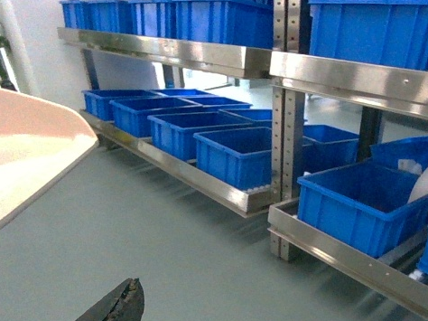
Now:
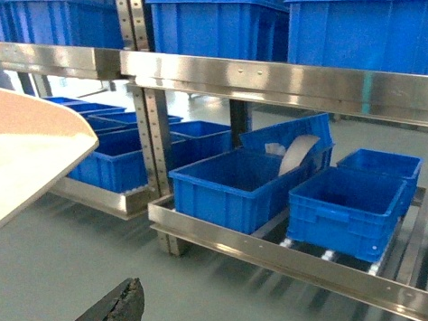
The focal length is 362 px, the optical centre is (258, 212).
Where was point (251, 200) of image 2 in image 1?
[385, 222]
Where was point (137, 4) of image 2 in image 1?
[295, 5]
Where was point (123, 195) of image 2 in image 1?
[245, 193]
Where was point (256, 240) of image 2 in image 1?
[384, 266]
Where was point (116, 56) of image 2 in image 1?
[266, 56]
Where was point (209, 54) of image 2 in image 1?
[369, 60]
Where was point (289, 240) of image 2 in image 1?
[419, 273]
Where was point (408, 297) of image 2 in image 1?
out of view
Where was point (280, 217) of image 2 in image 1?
[408, 244]
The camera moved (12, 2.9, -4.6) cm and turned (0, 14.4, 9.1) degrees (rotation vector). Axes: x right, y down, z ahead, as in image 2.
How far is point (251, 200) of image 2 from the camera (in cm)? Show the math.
Match in image 1: (385, 222)
Lens distortion: small
Without the rotation = (385, 222) rotated by (0, -14.4, -9.1) degrees = (290, 209)
Disparity in x = 290 - 251 = 39 px
Pixels from centre = 290 - 258 = 32 px
Depth = (focal length × move right - pixels from centre × move ahead) / disparity = (362 × 12 - 32 × (-4.6)) / 39 = (4344 - (-147.2)) / 39 = 4491.2 / 39 = 115.2 cm
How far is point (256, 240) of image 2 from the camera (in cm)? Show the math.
Match in image 1: (384, 266)
Lens distortion: small
Without the rotation = (384, 266) rotated by (0, -14.4, -9.1) degrees = (295, 251)
Disparity in x = 295 - 256 = 39 px
Pixels from centre = 295 - 258 = 37 px
Depth = (focal length × move right - pixels from centre × move ahead) / disparity = (362 × 12 - 37 × (-4.6)) / 39 = (4344 - (-170.2)) / 39 = 4514.2 / 39 = 115.7 cm
